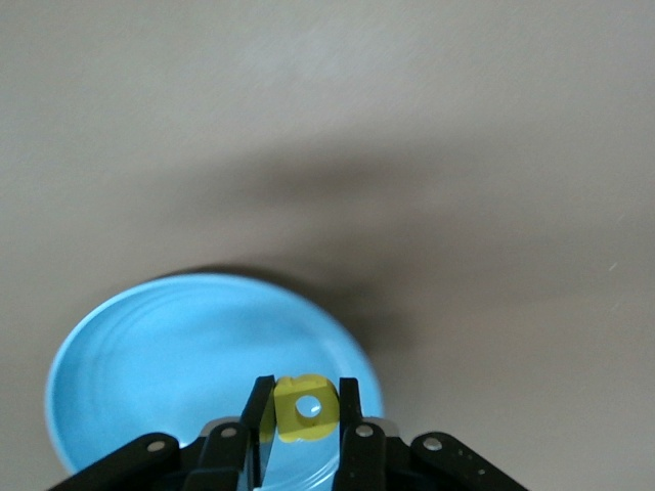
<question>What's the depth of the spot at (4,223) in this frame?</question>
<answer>The estimated depth of the spot at (4,223) from the camera is 222 mm.</answer>
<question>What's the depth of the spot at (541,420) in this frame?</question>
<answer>The estimated depth of the spot at (541,420) from the camera is 274 mm.</answer>
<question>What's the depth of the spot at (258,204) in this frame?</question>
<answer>The estimated depth of the spot at (258,204) from the camera is 223 mm.</answer>
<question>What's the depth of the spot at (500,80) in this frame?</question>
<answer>The estimated depth of the spot at (500,80) from the camera is 207 mm.</answer>
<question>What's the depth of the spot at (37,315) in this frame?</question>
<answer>The estimated depth of the spot at (37,315) from the camera is 239 mm.</answer>
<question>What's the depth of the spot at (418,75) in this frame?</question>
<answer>The estimated depth of the spot at (418,75) from the camera is 206 mm.</answer>
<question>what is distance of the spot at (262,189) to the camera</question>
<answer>Seen from the camera, the spot at (262,189) lies at a depth of 221 mm.</answer>
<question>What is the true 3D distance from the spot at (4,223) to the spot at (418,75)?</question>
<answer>The 3D distance between the spot at (4,223) and the spot at (418,75) comes to 242 mm.</answer>
